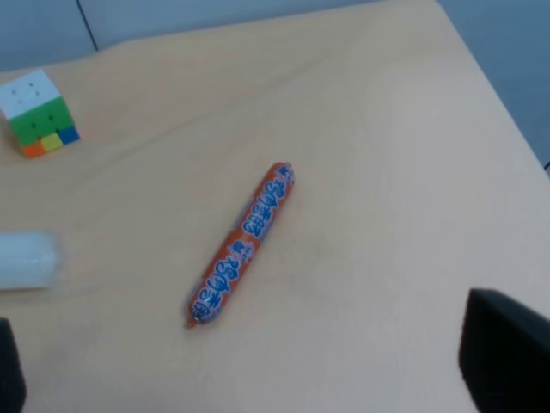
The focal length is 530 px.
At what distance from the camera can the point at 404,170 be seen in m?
0.51

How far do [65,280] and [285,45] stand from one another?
1.290ft

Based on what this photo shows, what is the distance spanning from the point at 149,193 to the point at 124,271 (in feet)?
0.29

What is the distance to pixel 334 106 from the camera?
1.889 ft

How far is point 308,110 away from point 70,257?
0.28 meters

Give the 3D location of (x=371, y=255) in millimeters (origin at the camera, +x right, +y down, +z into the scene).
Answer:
(79, 32, 451)

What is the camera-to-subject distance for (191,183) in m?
0.51

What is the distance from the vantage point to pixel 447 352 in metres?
0.40

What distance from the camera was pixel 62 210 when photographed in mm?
498

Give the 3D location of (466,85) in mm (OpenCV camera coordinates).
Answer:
(208, -147, 593)

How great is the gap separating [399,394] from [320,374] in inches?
2.27

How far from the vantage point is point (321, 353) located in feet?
1.31

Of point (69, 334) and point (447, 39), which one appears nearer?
point (69, 334)

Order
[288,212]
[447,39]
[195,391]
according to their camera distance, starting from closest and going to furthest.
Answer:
[195,391]
[288,212]
[447,39]

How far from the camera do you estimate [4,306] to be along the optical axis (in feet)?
1.43

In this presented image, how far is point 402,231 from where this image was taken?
46.5 centimetres

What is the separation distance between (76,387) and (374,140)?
352 mm

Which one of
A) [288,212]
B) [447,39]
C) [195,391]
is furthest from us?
[447,39]

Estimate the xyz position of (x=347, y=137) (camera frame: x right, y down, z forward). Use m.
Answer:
(0.070, -0.083, 0.544)

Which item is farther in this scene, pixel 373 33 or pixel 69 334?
pixel 373 33

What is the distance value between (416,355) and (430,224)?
0.410 feet

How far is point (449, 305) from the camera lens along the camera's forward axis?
42.0cm
